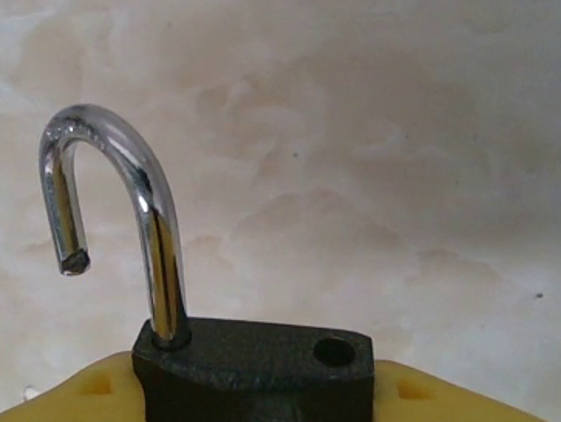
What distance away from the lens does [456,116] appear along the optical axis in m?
0.150

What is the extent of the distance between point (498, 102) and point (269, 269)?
0.070 meters

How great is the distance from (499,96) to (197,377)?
0.347ft

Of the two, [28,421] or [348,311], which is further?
[348,311]

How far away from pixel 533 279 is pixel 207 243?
0.082m

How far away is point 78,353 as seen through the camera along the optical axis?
0.569 feet

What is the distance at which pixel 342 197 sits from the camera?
0.157 metres

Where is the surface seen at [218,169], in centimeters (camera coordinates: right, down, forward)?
(-1.7, -1.1, 16.1)

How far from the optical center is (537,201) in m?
0.149

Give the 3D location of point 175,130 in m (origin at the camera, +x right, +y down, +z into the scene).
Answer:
(-0.029, -0.022, 0.163)

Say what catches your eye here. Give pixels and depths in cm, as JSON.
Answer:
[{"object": "padlock", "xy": [255, 415], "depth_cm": 7.8}, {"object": "silvery shackle", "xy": [116, 142], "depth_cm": 7.9}]

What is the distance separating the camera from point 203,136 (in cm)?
16.1

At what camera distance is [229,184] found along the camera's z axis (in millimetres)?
161

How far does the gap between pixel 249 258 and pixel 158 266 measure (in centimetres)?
8.0

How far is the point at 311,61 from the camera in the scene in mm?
155

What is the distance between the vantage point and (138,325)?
0.556 ft

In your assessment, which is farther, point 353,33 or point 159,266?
point 353,33
